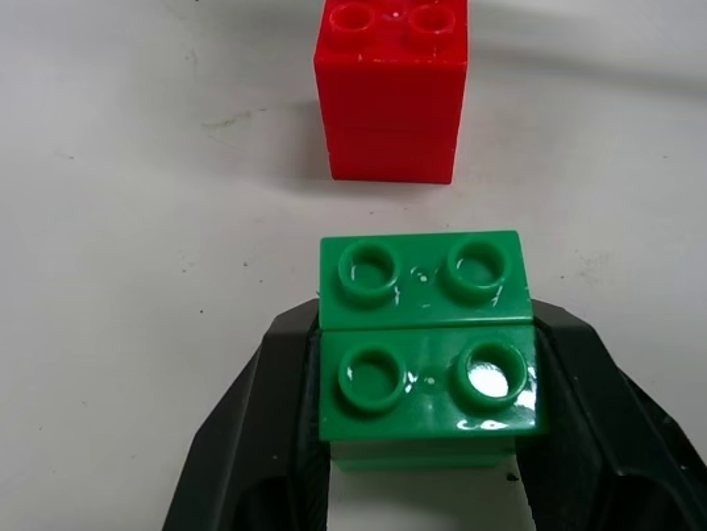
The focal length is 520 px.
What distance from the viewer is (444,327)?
7.7 centimetres

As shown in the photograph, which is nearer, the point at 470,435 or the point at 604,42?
the point at 470,435

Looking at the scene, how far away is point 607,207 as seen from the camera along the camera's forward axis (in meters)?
0.116

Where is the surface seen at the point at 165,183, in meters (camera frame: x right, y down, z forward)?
(-0.046, -0.020, 0.130)

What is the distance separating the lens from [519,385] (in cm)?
7.0

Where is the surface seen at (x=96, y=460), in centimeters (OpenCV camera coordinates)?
(-4.8, 3.7, 9.7)

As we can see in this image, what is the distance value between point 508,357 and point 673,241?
6.3 centimetres

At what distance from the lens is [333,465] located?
0.084m

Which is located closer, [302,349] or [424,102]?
[302,349]

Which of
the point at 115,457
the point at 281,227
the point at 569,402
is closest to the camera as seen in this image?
the point at 569,402

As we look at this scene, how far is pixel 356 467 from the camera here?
86 millimetres

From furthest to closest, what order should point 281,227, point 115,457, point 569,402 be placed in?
point 281,227 → point 115,457 → point 569,402

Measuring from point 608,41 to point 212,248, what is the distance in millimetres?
119

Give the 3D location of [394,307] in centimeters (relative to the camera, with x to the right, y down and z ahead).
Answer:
(0.6, 0.7, 8.0)

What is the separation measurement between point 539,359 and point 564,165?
0.214 ft

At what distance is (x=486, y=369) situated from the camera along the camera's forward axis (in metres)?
0.074

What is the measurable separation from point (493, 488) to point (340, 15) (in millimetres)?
90

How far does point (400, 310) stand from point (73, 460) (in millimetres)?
70

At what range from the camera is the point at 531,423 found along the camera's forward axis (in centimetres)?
7.0

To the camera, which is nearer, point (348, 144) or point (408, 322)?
point (408, 322)

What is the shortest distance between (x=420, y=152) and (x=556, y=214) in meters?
0.034

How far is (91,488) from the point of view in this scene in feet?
0.309

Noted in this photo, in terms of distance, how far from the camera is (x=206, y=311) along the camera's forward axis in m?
0.108
